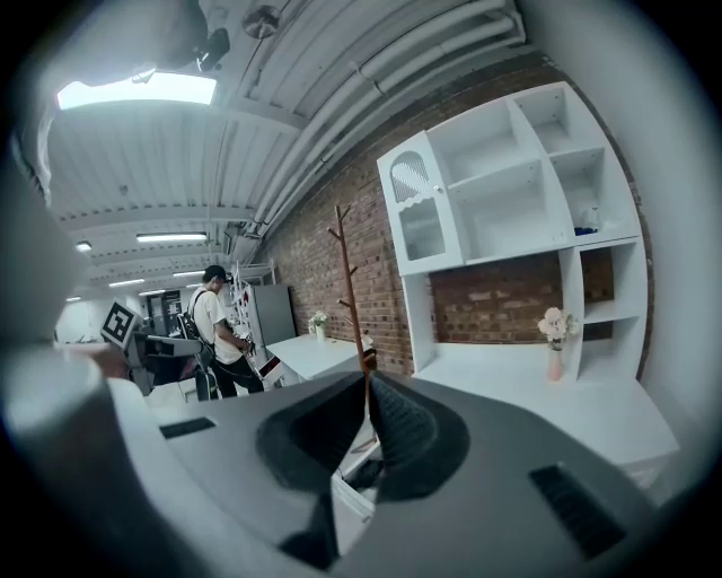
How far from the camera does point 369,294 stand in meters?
1.401

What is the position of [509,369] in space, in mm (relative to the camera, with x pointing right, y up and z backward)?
(668, -388, -576)

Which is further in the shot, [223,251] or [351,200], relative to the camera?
[223,251]

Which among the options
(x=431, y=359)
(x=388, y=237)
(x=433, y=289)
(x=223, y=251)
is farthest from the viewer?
(x=223, y=251)

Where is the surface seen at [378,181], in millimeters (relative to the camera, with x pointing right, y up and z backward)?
(135, 807, -1220)

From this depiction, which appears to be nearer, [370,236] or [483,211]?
[483,211]

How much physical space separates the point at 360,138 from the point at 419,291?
4.782ft

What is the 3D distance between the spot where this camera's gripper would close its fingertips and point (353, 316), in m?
0.846

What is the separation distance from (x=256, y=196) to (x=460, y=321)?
316.4 centimetres

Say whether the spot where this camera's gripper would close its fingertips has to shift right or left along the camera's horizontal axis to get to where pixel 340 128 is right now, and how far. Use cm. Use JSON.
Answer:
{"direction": "left", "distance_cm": 16.5}

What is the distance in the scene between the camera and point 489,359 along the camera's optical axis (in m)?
0.713

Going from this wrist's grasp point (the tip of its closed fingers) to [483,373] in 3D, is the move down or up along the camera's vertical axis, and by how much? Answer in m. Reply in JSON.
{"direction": "down", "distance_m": 0.357}

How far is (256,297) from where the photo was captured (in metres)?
2.159

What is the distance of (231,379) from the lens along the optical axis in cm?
131.4

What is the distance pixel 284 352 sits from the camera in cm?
155.6

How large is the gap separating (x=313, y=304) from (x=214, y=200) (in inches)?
92.55

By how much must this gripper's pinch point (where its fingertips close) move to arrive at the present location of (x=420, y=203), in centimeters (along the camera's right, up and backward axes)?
(26.7, 40.6, -58.4)

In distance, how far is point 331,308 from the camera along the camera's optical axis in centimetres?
182.7

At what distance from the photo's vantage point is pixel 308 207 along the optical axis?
1984mm

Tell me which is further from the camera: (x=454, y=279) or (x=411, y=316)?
(x=454, y=279)

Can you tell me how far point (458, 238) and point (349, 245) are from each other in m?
1.058

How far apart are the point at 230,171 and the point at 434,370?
9.496ft

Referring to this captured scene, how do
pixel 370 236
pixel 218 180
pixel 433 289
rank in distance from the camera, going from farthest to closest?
pixel 218 180
pixel 370 236
pixel 433 289

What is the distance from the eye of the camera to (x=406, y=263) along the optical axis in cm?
76.6

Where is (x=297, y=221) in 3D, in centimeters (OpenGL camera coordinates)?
(-89.3, 86.5, -222.2)

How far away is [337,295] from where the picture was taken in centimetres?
171.2

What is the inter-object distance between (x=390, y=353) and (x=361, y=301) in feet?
1.641
